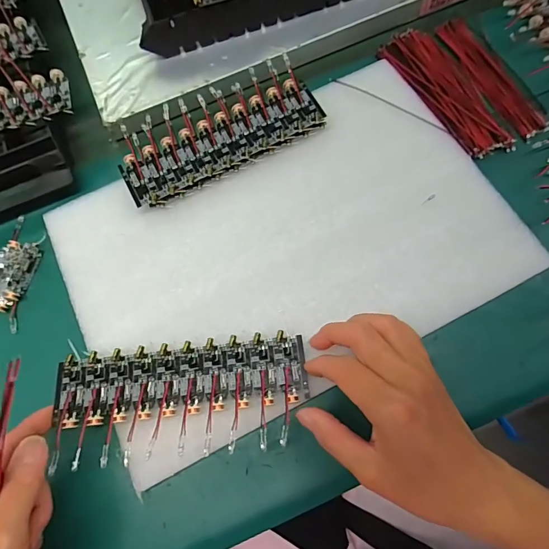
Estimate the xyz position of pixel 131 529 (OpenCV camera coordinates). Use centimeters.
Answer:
(-8.8, 15.7, 23.6)

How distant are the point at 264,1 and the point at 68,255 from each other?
265 mm

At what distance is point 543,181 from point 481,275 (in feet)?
0.367

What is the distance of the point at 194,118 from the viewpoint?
0.313 metres

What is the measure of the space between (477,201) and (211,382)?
232 millimetres

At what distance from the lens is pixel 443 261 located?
27.3 cm

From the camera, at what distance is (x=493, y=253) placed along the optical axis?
10.71 inches

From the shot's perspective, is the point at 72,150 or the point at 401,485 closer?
the point at 401,485

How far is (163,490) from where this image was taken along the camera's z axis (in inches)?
9.51

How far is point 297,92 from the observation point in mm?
314

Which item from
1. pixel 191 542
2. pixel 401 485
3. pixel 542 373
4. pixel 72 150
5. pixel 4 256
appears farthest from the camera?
pixel 72 150

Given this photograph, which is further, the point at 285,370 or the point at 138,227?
the point at 138,227

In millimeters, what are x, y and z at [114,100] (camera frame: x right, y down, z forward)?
(-135, -147, 326)

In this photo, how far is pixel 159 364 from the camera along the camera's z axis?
0.256 meters

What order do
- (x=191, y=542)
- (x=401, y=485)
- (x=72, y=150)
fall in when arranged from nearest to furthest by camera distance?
(x=401, y=485)
(x=191, y=542)
(x=72, y=150)

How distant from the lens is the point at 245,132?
12.09 inches

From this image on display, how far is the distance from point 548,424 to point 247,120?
0.962 m

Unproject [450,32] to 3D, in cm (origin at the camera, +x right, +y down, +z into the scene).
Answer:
(16.0, -21.9, 34.9)

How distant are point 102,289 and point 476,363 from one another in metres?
0.268

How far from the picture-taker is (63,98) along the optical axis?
0.310 meters

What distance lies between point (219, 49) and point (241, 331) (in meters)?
0.254

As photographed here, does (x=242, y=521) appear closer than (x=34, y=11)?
Yes

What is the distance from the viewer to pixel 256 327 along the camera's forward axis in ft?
0.861
